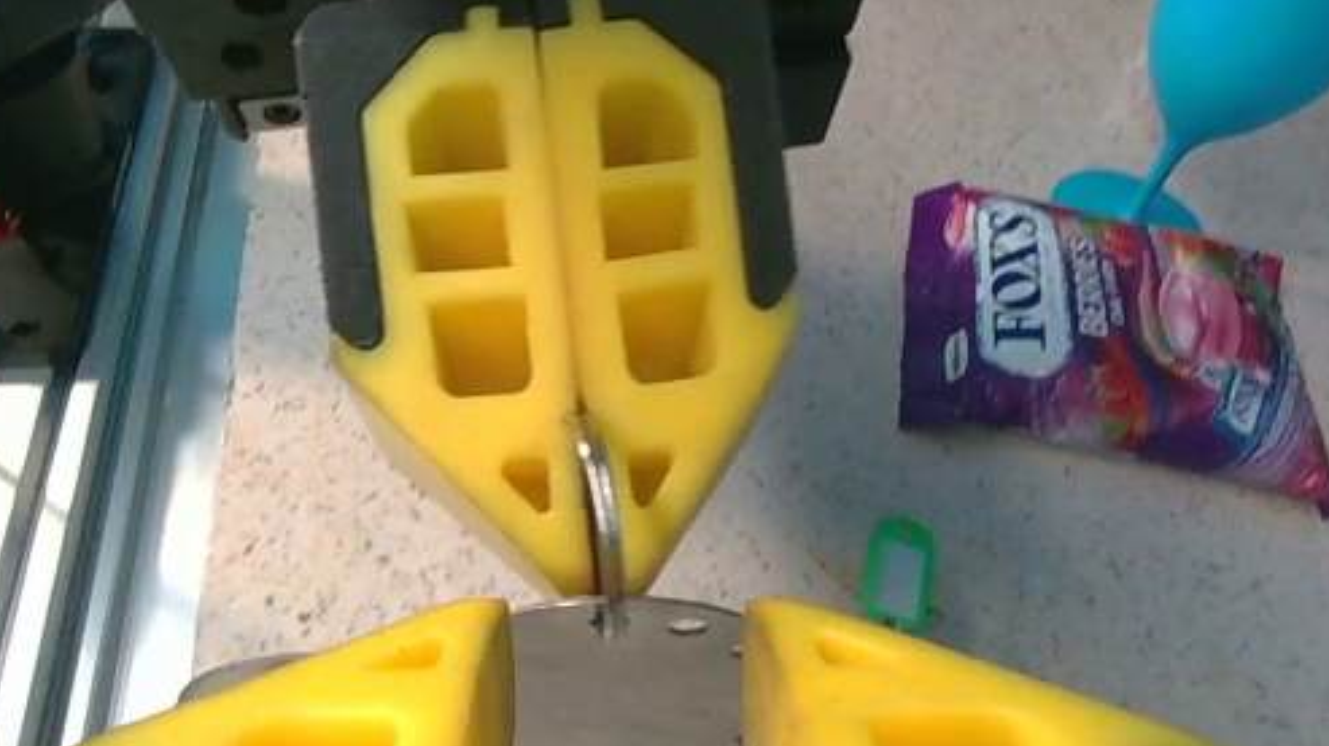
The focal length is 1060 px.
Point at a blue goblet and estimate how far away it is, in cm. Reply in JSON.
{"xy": [1257, 9], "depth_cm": 37.6}
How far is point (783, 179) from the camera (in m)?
0.117
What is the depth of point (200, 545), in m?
0.349
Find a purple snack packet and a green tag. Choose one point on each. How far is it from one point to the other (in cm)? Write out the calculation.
Purple snack packet: at (1109, 346), depth ≈ 40.8 cm
Green tag: at (899, 569), depth ≈ 36.6 cm
Gap across the image ≈ 11.9 cm
Depth gap = 40.8 − 36.6 = 4.2 cm
Distance = √(gap across the image² + depth gap²) = √(11.9² + 4.2²) = 12.6 cm
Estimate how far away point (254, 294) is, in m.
0.420
